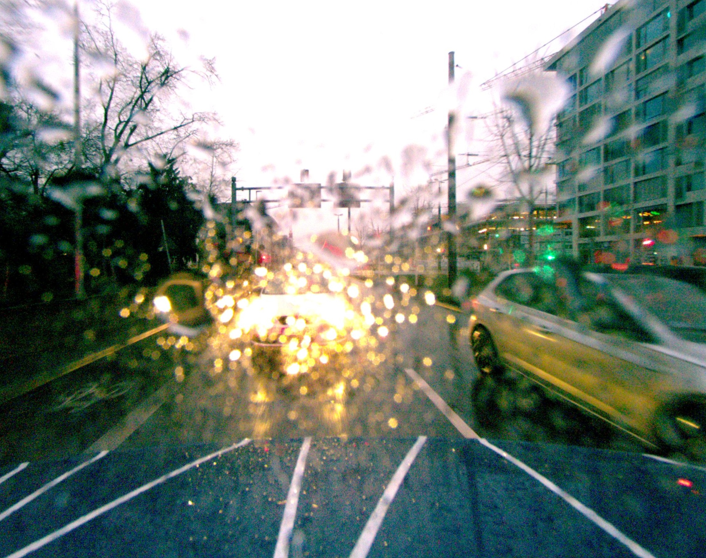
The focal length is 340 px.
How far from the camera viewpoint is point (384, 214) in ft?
96.0

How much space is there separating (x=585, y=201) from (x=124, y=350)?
203 feet

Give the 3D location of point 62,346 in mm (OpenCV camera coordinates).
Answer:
(-5436, 1275, 5747)

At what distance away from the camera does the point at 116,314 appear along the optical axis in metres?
7.47

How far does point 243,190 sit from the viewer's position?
74.1ft

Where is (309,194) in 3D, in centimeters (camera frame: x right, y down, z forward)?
(-313, -593, 2335)

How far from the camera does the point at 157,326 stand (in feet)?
27.3

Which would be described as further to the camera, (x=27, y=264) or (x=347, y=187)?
(x=347, y=187)

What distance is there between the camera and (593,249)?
157 ft

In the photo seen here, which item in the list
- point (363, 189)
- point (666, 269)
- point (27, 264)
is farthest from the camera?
point (666, 269)

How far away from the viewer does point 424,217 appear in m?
19.1

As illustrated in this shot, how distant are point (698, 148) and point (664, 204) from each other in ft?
23.0

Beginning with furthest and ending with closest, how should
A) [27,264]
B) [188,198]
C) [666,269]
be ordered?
[666,269]
[188,198]
[27,264]

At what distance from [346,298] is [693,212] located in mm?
46315

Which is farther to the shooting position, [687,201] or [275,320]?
[687,201]

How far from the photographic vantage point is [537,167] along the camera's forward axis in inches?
372

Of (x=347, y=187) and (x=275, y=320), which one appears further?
(x=347, y=187)

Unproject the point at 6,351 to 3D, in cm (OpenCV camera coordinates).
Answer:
(-526, 111, 455)

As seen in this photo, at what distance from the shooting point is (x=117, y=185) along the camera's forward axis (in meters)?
15.3

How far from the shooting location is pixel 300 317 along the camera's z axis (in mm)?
5624

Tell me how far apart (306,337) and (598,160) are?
5929 centimetres

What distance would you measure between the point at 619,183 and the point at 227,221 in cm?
4926

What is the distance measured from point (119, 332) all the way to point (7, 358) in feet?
9.44
